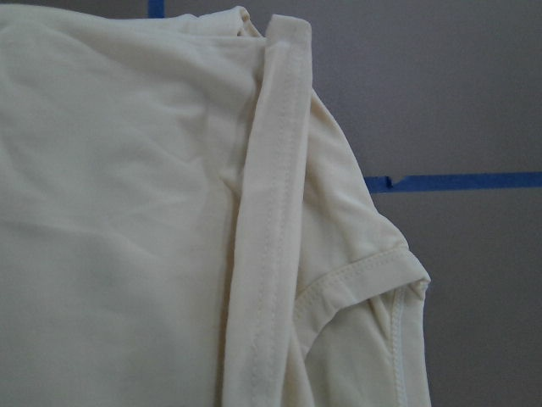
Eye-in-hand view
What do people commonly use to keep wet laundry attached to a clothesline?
Clothespins
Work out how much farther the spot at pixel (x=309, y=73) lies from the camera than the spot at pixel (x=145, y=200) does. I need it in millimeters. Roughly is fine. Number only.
35
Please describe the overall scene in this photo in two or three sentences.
A cream-coloured piece of clothing with stitched edges lies folded on a plain grey surface. It fills the left and middle of the view, and strips of blue tape are stuck to the surface around it. The lighting is fairly dim.
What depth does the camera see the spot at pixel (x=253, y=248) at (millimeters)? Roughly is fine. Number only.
178
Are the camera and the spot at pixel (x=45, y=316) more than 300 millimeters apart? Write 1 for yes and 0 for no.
0
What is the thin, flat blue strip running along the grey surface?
Blue tape
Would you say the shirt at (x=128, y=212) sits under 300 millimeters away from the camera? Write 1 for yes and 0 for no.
1
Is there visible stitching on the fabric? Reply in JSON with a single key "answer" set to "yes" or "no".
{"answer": "yes"}
